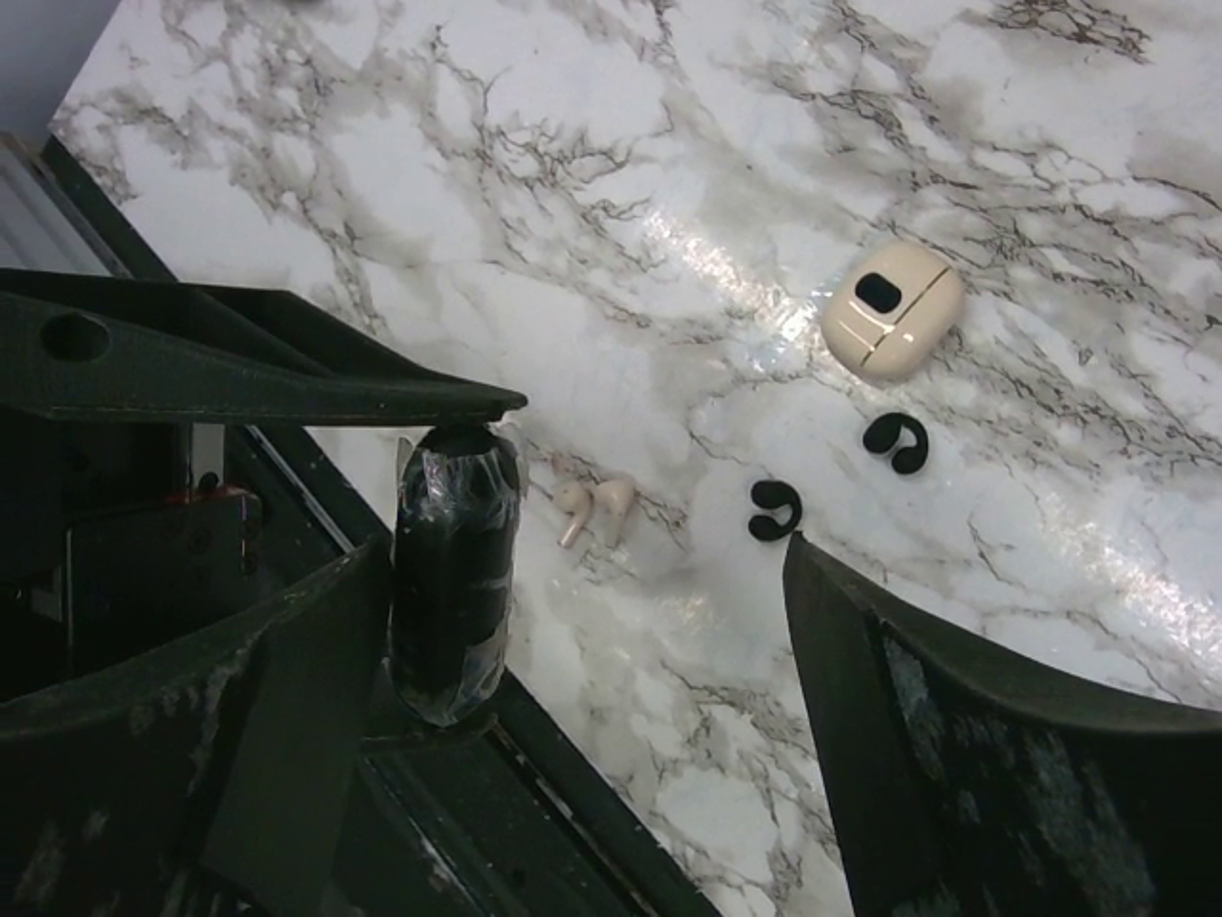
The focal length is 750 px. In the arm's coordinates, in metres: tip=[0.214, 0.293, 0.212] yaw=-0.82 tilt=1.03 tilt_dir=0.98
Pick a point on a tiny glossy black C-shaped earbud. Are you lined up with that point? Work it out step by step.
Tiny glossy black C-shaped earbud: at (881, 438)
Going straight down, the gripper lands at: (760, 554)
Offset right in the image ≈ 0.053 m
Offset up in the image ≈ 0.046 m
Image right, in the arm's axes = (cos(yaw), sin(yaw)) = (cos(-0.82), sin(-0.82)) = (0.682, -0.731)
Image up, in the arm's axes = (-sin(yaw), cos(yaw)) = (0.731, 0.682)
Move = offset right × image right + offset up × image up = 0.053 × (0.682, -0.731) + 0.046 × (0.731, 0.682) = (0.070, -0.007) m
New position = tip + move = (0.214, 0.293) + (0.070, -0.007) = (0.284, 0.286) m
Distance to move = √(0.070² + (-0.007)²) = 0.070 m
Lined up (within 0.02 m)? 0.070 ≥ 0.02, so no
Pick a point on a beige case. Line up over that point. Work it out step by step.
Beige case: at (898, 304)
Going straight down, the gripper lands at: (760, 554)
Offset right in the image ≈ 0.062 m
Offset up in the image ≈ 0.097 m
Image right, in the arm's axes = (cos(yaw), sin(yaw)) = (cos(-0.82), sin(-0.82)) = (0.682, -0.731)
Image up, in the arm's axes = (-sin(yaw), cos(yaw)) = (0.731, 0.682)
Move = offset right × image right + offset up × image up = 0.062 × (0.682, -0.731) + 0.097 × (0.731, 0.682) = (0.113, 0.021) m
New position = tip + move = (0.214, 0.293) + (0.113, 0.021) = (0.327, 0.314) m
Distance to move = √(0.113² + 0.021²) = 0.115 m
Lined up to begin with (within 0.02 m)? 0.115 ≥ 0.02, so no
